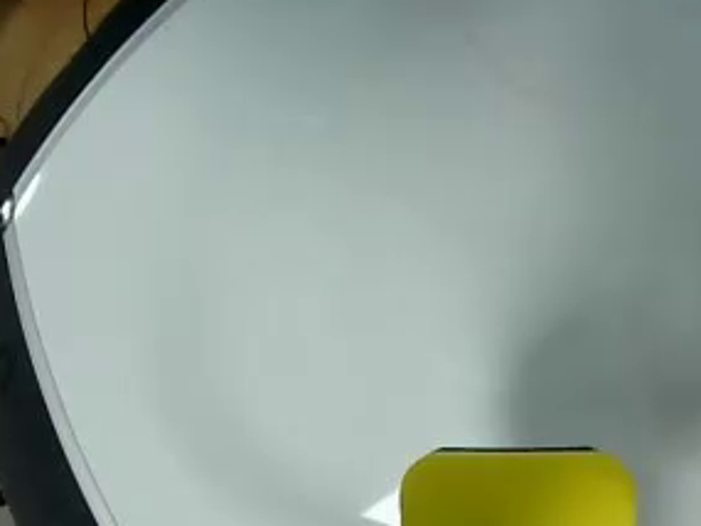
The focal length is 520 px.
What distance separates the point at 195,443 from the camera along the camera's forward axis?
21.9cm

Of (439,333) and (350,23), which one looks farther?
(350,23)

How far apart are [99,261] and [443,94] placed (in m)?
0.193

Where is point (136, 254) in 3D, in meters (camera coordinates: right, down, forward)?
(-0.109, -0.008, 0.247)

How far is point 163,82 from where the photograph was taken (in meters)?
0.259

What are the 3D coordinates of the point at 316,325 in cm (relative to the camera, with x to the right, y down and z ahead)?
(-1.4, 2.3, 19.9)

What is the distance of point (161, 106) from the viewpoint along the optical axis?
0.840ft

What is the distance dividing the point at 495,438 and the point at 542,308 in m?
0.048

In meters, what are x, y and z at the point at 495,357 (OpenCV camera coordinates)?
(0.049, 0.032, 0.170)

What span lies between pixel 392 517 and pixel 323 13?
0.708ft

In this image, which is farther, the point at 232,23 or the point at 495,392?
the point at 232,23

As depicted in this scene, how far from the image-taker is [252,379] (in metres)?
0.209

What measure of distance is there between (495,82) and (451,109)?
0.020 meters

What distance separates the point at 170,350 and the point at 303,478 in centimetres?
8.6

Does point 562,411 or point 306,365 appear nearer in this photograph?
point 562,411

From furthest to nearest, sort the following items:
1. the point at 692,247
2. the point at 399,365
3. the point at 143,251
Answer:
the point at 143,251
the point at 399,365
the point at 692,247

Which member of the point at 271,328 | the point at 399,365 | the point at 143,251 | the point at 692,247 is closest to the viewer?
the point at 692,247

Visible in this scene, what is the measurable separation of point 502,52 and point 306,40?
0.294ft

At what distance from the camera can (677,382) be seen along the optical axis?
0.470 ft

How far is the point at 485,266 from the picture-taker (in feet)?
0.577

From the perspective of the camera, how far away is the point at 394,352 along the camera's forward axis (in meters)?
0.185

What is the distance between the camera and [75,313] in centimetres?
26.6

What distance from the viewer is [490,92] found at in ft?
0.605
